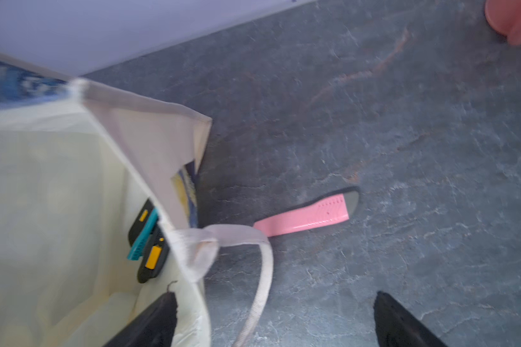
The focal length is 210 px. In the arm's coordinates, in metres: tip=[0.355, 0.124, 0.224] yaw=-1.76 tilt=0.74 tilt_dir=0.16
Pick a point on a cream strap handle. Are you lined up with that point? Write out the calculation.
Cream strap handle: at (193, 251)
Going straight down, the gripper lands at: (320, 261)
Gap right in the image ≈ -0.062 m
Gap up in the image ≈ 0.021 m
Image right, in the arm's axes = (cos(yaw), sin(yaw)) = (cos(-1.76), sin(-1.76)) = (-0.188, -0.982)
Image up, in the arm's axes = (-sin(yaw), cos(yaw)) = (0.982, -0.188)
Move = gap right * image right + gap up * image up = -0.062 * (-0.188, -0.982) + 0.021 * (0.982, -0.188) = (0.032, 0.057) m
New position = tip + move = (0.355, 0.124) + (0.032, 0.057) = (0.387, 0.181) m
Distance to move = sqrt(0.032^2 + 0.057^2) = 0.065 m
Lined up (within 0.02 m)? 0.065 >= 0.02, so no
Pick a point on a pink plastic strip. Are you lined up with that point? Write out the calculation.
Pink plastic strip: at (327, 212)
Going straight down, the gripper lands at: (320, 261)
Gap right in the image ≈ 0.014 m
Gap up in the image ≈ 0.060 m
Image right, in the arm's axes = (cos(yaw), sin(yaw)) = (cos(-1.76), sin(-1.76)) = (-0.188, -0.982)
Image up, in the arm's axes = (-sin(yaw), cos(yaw)) = (0.982, -0.188)
Move = gap right * image right + gap up * image up = 0.014 * (-0.188, -0.982) + 0.060 * (0.982, -0.188) = (0.056, -0.025) m
New position = tip + move = (0.355, 0.124) + (0.056, -0.025) = (0.411, 0.099) m
Distance to move = sqrt(0.056^2 + (-0.025)^2) = 0.061 m
Lined up (within 0.02 m)? 0.061 >= 0.02, so no
